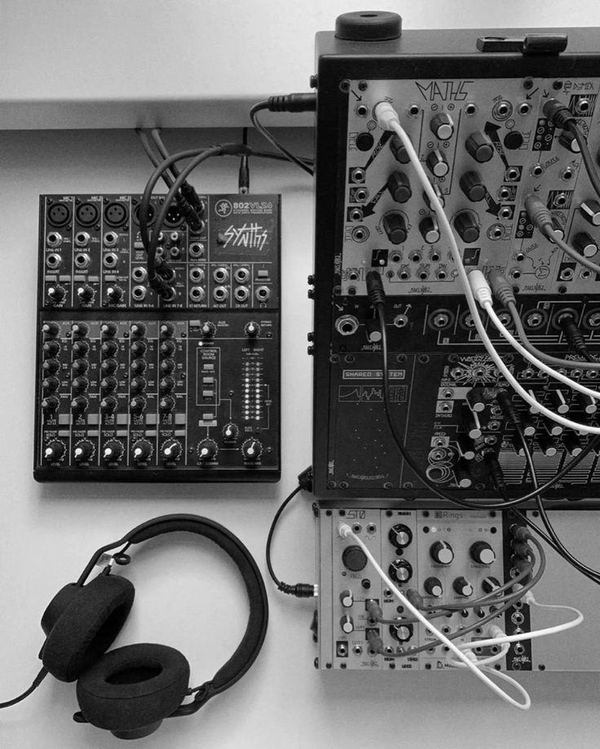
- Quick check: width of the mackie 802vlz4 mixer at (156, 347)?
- 237 millimetres
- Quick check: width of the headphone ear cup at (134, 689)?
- 103 millimetres
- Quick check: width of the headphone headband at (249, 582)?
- 168 millimetres
